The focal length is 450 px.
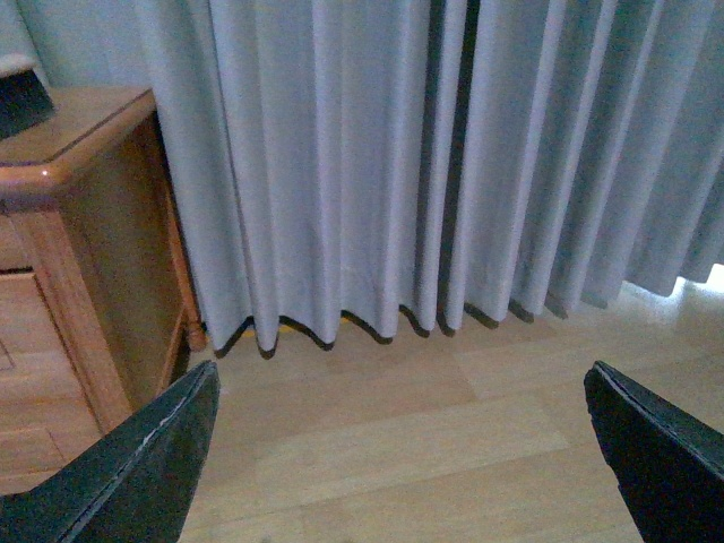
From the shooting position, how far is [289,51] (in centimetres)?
68.3

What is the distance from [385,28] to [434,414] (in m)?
0.656

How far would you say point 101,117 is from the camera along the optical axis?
52.1cm

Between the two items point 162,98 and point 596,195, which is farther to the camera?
point 596,195

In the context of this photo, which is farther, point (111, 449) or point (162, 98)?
point (162, 98)

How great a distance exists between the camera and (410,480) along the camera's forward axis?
0.712 meters

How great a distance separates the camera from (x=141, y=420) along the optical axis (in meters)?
0.079

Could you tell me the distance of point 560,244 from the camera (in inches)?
38.22

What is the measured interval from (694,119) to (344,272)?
2.380ft

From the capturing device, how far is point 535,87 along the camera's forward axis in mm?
717

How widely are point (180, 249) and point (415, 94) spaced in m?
0.497

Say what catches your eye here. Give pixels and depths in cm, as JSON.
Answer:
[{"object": "nightstand", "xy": [68, 226], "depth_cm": 43.6}]

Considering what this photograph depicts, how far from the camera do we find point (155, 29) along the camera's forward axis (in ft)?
1.947

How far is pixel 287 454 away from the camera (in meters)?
0.754

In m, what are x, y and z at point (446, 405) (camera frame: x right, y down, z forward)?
(0.158, 0.241, 0.842)

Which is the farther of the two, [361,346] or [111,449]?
[361,346]

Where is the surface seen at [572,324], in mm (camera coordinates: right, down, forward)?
(479, 108, 1019)

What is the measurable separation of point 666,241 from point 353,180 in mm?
707
